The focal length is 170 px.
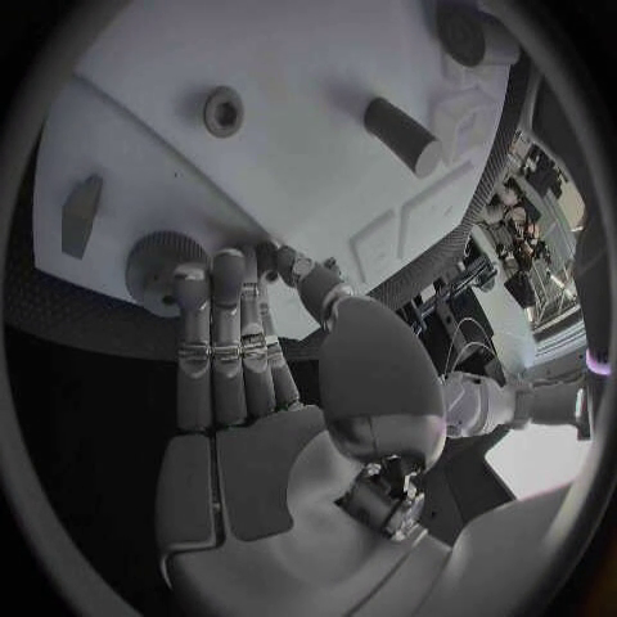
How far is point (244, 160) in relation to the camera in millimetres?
64

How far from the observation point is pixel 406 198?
144 millimetres

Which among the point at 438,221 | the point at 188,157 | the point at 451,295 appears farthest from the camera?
the point at 451,295

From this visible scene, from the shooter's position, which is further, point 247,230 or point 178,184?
point 247,230

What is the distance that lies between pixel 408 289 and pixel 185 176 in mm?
533

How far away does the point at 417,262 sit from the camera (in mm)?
308

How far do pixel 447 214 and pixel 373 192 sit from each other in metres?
0.17

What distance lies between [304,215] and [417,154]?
0.07 meters

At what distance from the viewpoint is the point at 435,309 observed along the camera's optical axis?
947mm

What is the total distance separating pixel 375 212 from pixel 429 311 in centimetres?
114.7

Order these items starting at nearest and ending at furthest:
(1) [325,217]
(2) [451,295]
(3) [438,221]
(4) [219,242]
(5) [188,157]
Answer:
(5) [188,157], (4) [219,242], (1) [325,217], (3) [438,221], (2) [451,295]

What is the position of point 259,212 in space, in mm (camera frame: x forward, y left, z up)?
(90, 25, 43)

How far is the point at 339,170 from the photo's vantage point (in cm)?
8.7

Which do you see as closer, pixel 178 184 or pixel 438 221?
pixel 178 184

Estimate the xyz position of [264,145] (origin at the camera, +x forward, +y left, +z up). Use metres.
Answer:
(0.063, 0.018, 0.057)

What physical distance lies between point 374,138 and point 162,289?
14.6cm

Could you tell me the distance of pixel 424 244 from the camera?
243 millimetres

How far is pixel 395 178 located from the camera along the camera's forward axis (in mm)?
117

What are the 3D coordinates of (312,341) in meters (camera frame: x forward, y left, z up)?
(0.435, -0.023, -0.069)

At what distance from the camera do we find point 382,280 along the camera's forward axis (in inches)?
11.65

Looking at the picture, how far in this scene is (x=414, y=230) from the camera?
190 mm

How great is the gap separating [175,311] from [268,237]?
3.23 inches

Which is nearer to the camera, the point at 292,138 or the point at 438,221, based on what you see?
the point at 292,138
